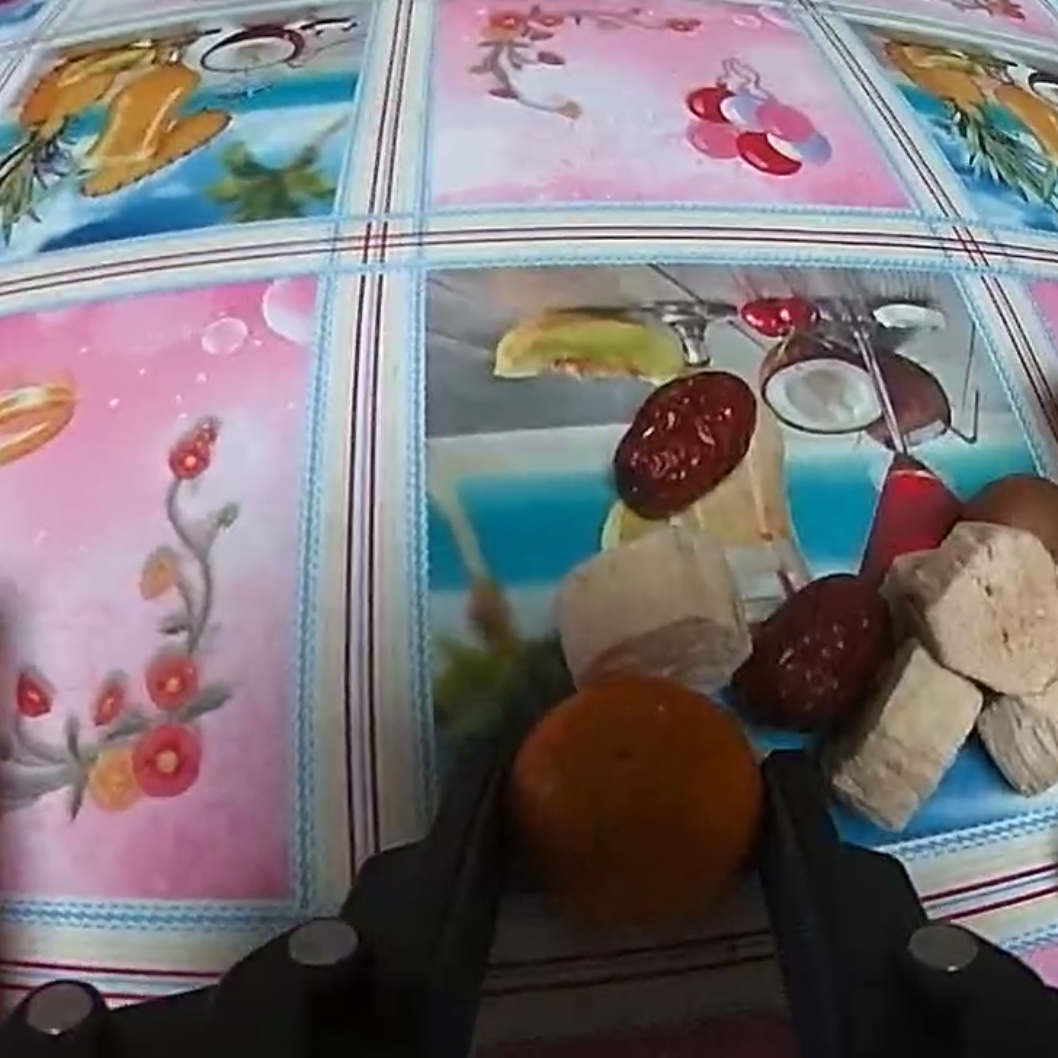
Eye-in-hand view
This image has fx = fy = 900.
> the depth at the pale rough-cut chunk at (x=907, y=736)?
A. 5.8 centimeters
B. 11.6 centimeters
B.
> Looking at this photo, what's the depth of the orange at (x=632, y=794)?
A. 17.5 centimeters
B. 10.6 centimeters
B.
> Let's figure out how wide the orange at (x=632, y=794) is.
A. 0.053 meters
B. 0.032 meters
B.
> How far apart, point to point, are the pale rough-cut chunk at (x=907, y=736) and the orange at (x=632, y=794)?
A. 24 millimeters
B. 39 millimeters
B.
